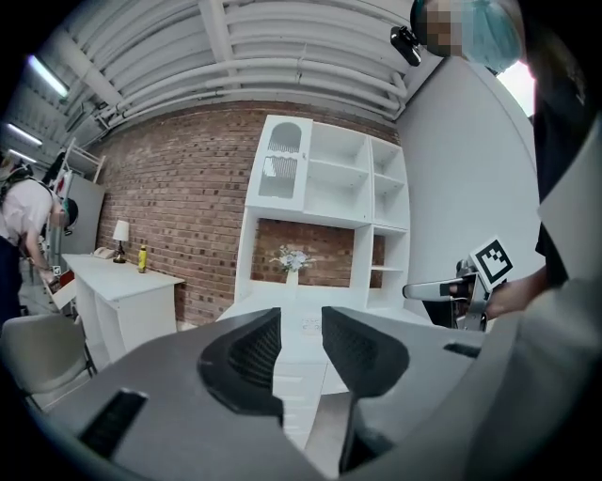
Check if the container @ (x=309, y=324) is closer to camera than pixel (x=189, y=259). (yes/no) yes
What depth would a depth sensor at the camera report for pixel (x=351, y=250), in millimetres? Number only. 1062
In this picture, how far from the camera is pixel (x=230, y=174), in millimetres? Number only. 1021
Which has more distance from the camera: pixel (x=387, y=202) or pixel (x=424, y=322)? pixel (x=387, y=202)
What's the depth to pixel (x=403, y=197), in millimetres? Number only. 842
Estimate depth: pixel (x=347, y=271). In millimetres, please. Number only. 1047
